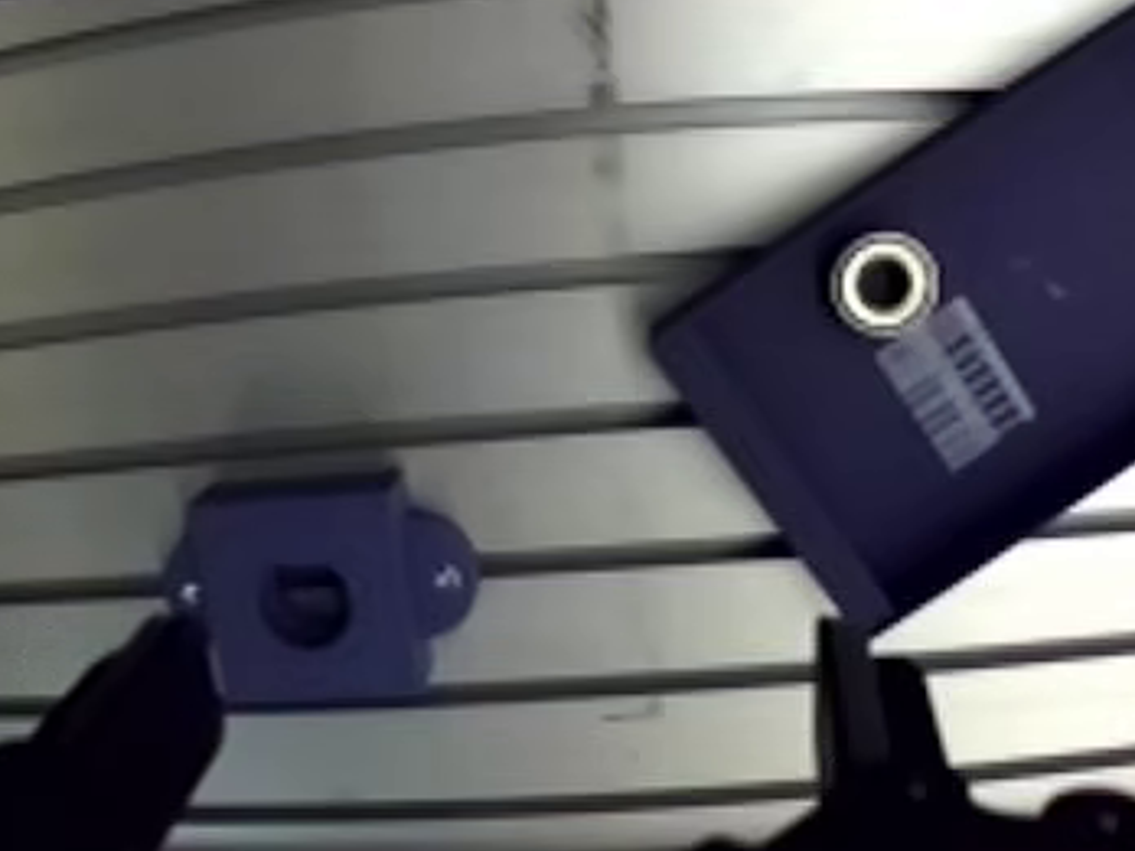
<question>Against the metal bearing, is the dark tray @ (1097, 203) positioned right or left in this shot?</question>
<answer>right</answer>
<question>To get the dark tray @ (1097, 203) to the white label, which way does it have to go in the frame: down or up?</question>
<answer>down</answer>
<question>Is the width of the metal bearing larger than 20 millimeters? Yes or no?</question>
<answer>yes</answer>
<question>Is the width of the white label larger than 20 millimeters? Yes or no?</question>
<answer>yes</answer>
<question>Hey, how would you shift the white label @ (944, 366) so it ends up where the metal bearing @ (885, 278) is? Use the camera's left/right, up/down and forward/back.</question>
<answer>21 millimeters left, 28 millimeters up, 12 millimeters back</answer>
